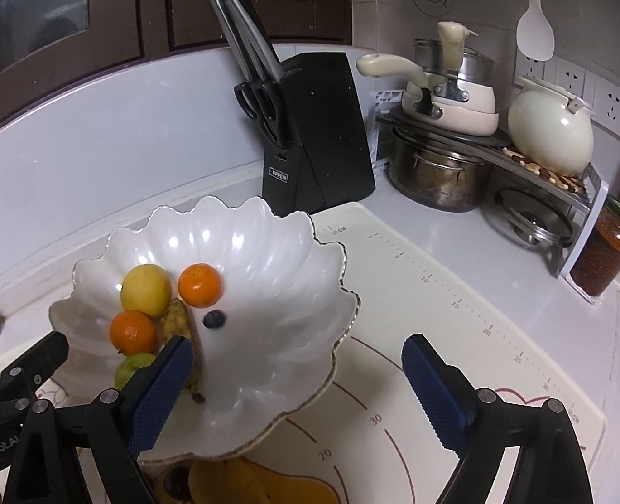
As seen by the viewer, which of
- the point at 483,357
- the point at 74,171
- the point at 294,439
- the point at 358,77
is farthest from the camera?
the point at 358,77

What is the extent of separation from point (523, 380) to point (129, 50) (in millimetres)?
628

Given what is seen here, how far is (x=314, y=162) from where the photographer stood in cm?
34.0

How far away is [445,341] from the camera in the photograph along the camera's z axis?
9.60 inches

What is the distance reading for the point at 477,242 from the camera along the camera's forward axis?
1.212 ft

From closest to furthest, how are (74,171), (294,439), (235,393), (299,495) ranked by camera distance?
(299,495) < (294,439) < (235,393) < (74,171)

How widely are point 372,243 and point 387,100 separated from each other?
27.3 centimetres

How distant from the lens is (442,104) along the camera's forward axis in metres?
0.343

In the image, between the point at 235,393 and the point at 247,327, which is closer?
the point at 235,393

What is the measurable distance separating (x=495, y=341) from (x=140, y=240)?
412 millimetres

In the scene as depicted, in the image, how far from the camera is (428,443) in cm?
16.9

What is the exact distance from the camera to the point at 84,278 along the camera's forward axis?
0.226 metres

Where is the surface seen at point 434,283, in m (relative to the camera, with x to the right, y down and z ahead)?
(0.148, 0.036, 0.306)

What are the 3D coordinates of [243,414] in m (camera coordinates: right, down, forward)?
(-0.049, 0.122, 0.181)

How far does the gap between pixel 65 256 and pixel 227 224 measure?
0.254 m

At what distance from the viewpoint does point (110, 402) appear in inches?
2.33

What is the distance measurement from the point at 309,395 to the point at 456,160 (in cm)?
38.3

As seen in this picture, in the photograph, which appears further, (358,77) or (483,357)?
(358,77)

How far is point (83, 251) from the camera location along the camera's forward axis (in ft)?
0.983

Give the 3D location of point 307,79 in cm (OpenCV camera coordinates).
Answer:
(0.0, -19.2, 26.9)

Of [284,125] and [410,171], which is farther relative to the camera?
[410,171]

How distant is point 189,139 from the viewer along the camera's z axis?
340 mm

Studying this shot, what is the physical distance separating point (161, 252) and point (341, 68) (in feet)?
1.012
